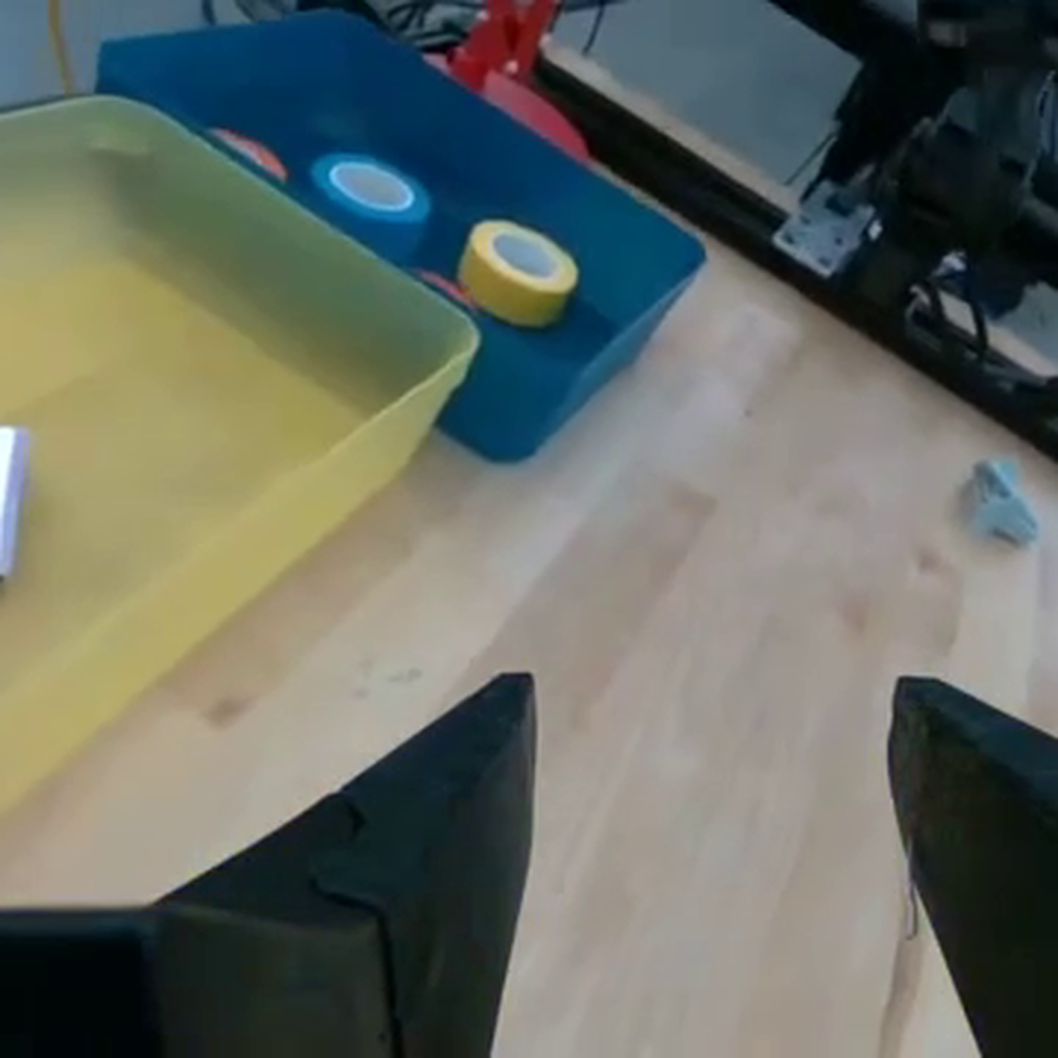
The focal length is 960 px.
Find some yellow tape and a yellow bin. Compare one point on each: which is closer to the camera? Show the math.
Yellow tape: at (515, 265), depth ≈ 49.9 cm
Yellow bin: at (33, 268), depth ≈ 38.3 cm
Compare the depths: 38.3 < 49.9
Closer to the camera: yellow bin
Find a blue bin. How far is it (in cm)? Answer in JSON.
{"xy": [307, 83], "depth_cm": 52.8}
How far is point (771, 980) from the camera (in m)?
0.317
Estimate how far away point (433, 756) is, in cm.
8.3
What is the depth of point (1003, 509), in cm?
58.0
